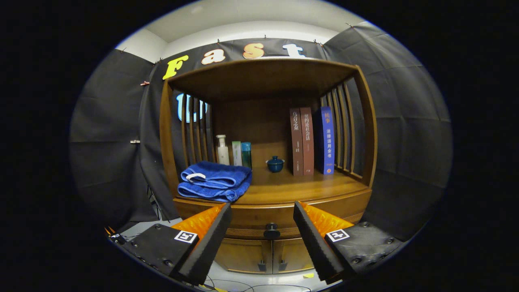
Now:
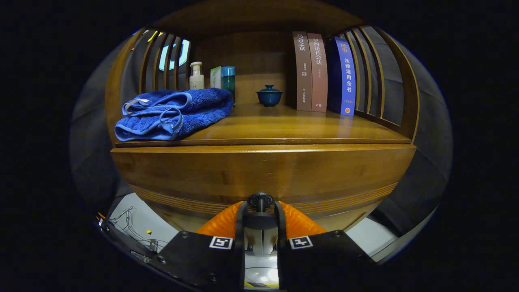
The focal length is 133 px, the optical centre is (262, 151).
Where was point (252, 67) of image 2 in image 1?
[261, 137]
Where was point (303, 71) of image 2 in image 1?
[296, 148]
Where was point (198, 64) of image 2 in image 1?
[223, 137]
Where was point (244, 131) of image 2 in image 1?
[263, 198]
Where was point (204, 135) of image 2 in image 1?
[245, 201]
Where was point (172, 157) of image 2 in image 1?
[231, 211]
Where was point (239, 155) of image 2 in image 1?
[262, 210]
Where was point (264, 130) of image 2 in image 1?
[272, 198]
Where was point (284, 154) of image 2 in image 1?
[280, 210]
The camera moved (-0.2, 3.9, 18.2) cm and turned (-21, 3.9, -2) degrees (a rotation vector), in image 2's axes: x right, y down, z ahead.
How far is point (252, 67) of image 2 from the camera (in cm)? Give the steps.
In image 1: (261, 137)
Lens distortion: too large to triangulate
Depth ≈ 36.1 cm
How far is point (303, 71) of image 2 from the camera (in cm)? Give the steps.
In image 1: (296, 148)
Lens distortion: too large to triangulate
Depth ≈ 23.7 cm
